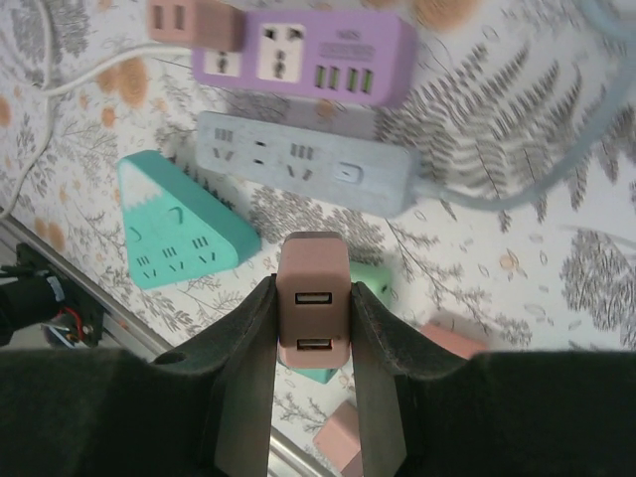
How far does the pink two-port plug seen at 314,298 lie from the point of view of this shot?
Its depth is about 0.135 m.
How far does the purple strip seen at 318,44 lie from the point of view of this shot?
Its depth is about 0.233 m.
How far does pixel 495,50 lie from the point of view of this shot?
Its depth is about 0.213 m.
